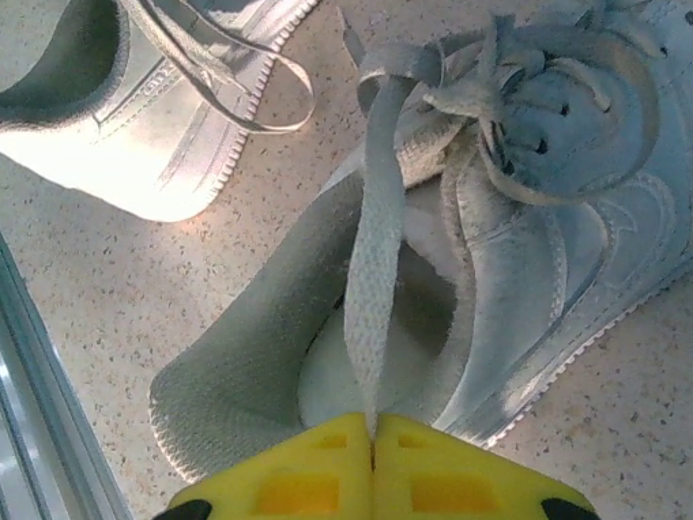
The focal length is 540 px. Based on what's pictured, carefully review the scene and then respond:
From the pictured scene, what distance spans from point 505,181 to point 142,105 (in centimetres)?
19.1

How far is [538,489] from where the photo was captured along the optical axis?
65 millimetres

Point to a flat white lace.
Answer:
(368, 266)

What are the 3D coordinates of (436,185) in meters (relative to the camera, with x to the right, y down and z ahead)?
(0.024, -0.020, 0.139)

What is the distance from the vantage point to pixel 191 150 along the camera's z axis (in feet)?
0.92

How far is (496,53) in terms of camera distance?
12.1cm

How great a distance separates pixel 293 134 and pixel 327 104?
0.082ft

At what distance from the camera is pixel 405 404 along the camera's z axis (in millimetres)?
138

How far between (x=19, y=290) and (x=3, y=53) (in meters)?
0.24

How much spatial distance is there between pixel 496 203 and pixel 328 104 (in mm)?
183

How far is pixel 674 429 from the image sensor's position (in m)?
0.18

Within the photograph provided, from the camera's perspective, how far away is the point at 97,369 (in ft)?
1.06

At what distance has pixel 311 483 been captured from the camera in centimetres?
7.3

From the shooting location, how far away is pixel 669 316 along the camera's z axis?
18.7cm

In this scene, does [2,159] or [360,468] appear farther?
[2,159]

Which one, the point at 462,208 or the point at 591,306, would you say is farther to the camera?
the point at 591,306

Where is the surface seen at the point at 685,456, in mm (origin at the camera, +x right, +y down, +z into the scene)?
(115, 67, 176)
